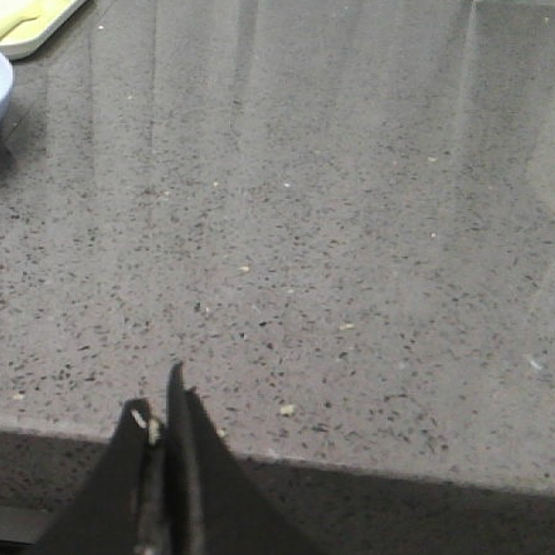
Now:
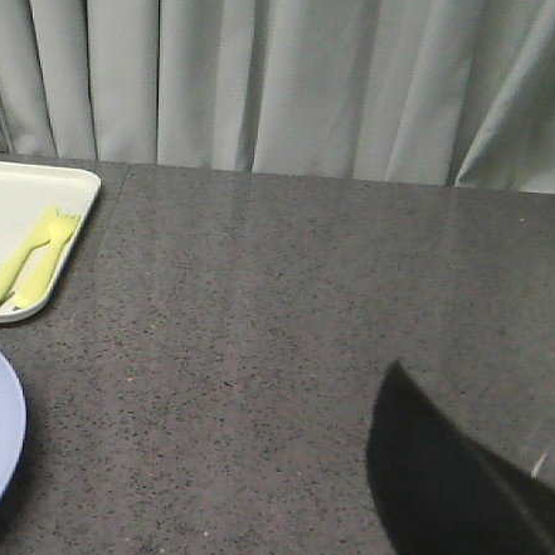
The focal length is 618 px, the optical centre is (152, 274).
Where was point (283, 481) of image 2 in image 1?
[300, 157]
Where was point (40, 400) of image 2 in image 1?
[32, 107]
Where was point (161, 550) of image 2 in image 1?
[166, 193]
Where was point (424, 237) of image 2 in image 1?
[445, 27]
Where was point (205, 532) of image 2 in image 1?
[215, 184]
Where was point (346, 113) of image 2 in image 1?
out of view
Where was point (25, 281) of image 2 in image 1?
[16, 35]
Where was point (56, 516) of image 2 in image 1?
[48, 172]
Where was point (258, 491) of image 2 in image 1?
[273, 162]
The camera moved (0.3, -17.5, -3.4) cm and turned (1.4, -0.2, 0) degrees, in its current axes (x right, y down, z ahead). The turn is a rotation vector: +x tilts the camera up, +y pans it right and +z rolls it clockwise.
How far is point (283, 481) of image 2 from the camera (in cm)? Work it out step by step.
Match in image 1: (300, 157)
Lens distortion: small
Without the rotation = (300, 157) rotated by (-1.4, 0.2, 0) degrees = (302, 172)
Disparity in y = 172 − 481 = -309 px
Pixels from centre = 172 − 274 = -102 px
Depth = (focal length × move down − pixels from centre × move ahead) / disparity = (618 × (-17.5) − (-102) × (-3.4)) / (-309) = (-10815 − 346.8) / (-309) = -11161.8 / (-309) = 36.1 cm
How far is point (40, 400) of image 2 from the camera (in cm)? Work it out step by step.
Match in image 1: (32, 107)
Lens distortion: small
Without the rotation = (32, 107) rotated by (-1.4, 0.2, 0) degrees = (35, 123)
Disparity in y = 123 − 400 = -277 px
Pixels from centre = 123 − 274 = -151 px
Depth = (focal length × move down − pixels from centre × move ahead) / disparity = (618 × (-17.5) − (-151) × (-3.4)) / (-277) = (-10815 − 513.4) / (-277) = -11328.4 / (-277) = 40.9 cm
